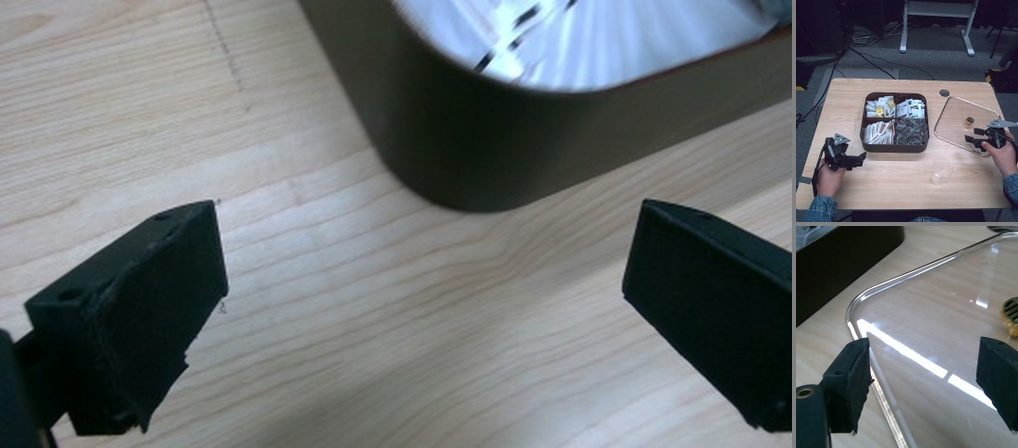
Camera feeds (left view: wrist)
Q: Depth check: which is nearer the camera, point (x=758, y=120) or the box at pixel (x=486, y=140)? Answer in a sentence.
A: I'd say the box at pixel (x=486, y=140).
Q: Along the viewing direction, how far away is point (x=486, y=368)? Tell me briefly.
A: Maybe 12.8 cm.
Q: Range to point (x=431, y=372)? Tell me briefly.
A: 12.5 cm from the camera.
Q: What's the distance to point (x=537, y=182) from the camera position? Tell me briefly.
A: About 13.6 cm.
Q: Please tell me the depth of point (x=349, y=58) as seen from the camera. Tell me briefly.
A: 14.6 cm.
